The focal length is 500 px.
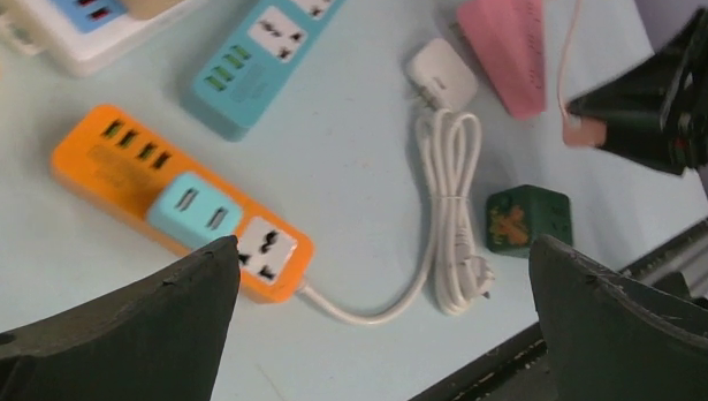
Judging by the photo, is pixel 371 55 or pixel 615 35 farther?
pixel 615 35

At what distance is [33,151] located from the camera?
29.8 centimetres

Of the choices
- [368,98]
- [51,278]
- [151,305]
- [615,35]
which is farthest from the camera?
[615,35]

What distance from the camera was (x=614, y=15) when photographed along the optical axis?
665 mm

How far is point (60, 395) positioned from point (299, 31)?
1.093 feet

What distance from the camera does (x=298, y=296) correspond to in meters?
0.36

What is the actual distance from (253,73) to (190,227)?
0.13 m

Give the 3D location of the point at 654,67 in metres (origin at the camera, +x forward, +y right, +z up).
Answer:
(0.361, 0.231, 0.102)

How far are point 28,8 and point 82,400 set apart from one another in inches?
11.27

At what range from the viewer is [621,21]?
2.204 ft

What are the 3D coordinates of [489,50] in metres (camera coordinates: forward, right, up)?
(0.471, 0.133, 0.147)

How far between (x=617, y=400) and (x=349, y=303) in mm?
294

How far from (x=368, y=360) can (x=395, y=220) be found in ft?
0.37

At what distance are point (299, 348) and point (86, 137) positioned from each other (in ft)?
0.62

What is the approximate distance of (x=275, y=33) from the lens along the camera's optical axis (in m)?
0.36

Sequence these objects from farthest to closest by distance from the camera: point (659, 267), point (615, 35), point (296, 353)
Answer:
point (615, 35) → point (659, 267) → point (296, 353)

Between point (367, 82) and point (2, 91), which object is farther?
point (367, 82)

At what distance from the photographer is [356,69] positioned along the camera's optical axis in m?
0.42

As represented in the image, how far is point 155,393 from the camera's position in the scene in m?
0.10

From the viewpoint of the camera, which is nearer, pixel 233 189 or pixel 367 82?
pixel 233 189

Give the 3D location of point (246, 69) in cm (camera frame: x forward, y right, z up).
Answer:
(34.0, -7.2, 8.9)

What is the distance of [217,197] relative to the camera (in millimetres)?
267

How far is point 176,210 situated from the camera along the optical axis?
10.07 inches
